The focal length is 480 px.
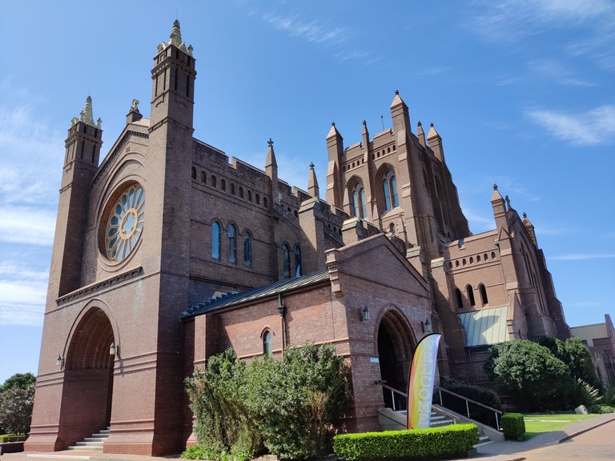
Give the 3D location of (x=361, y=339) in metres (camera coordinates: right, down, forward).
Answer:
(1.68, 3.40, 14.79)

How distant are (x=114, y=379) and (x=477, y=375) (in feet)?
80.2

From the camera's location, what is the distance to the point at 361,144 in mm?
52531

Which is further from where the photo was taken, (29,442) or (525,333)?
(525,333)

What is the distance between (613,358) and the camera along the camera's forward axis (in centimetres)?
5506

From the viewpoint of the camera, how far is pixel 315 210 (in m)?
25.0

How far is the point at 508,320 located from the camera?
3278 cm

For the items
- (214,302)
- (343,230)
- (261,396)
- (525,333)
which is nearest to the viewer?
(261,396)

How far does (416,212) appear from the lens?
43.4 meters

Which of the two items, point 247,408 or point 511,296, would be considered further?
point 511,296

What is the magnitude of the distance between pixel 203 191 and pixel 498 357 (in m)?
21.4

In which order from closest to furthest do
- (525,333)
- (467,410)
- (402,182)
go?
(467,410) < (525,333) < (402,182)

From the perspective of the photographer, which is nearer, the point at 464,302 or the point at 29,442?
the point at 29,442

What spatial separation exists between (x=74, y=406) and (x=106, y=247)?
7.72 metres

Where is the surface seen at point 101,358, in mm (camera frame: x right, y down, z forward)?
(-9947, 6200, 22938)

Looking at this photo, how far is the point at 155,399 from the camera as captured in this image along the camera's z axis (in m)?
17.4

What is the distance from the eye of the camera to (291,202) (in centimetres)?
2906

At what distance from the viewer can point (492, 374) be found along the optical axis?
30938 millimetres

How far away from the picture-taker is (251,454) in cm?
1405

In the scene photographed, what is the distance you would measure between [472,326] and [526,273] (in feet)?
20.8

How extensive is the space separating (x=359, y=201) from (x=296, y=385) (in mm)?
38915

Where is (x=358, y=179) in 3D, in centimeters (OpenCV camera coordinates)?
(550, -550, 5141)

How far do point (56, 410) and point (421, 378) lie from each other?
54.8 feet
